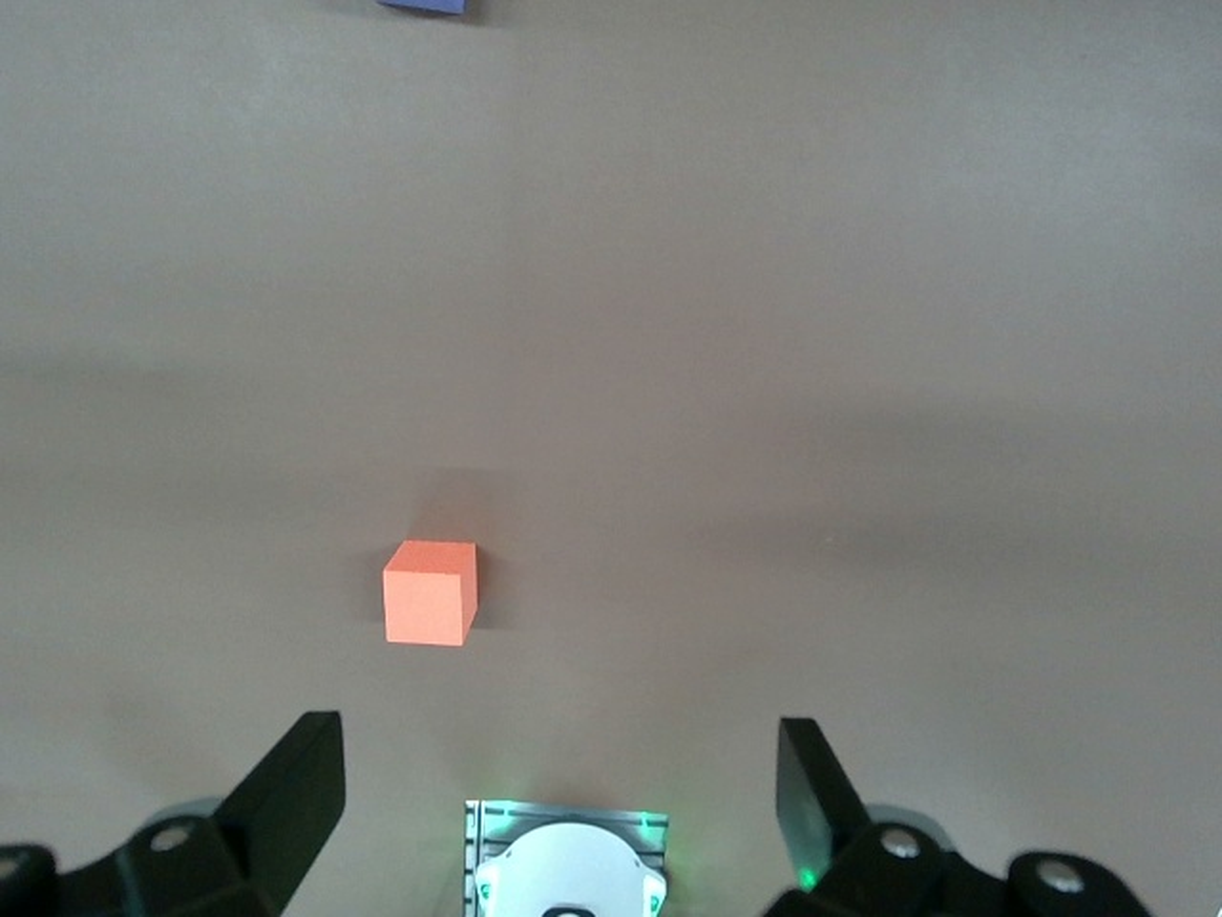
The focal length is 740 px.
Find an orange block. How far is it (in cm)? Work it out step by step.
Location: (430, 591)
Opposite edges: (430, 541), (430, 642)
Size in the image = 642 - 541 = 101 px
Real size: about 8.2 cm
Distance = focal length * real size / size in the image = 740 * 8.2 / 101 = 60.1 cm
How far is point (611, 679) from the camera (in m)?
0.659
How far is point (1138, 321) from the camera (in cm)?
55.5
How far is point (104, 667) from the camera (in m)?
0.660
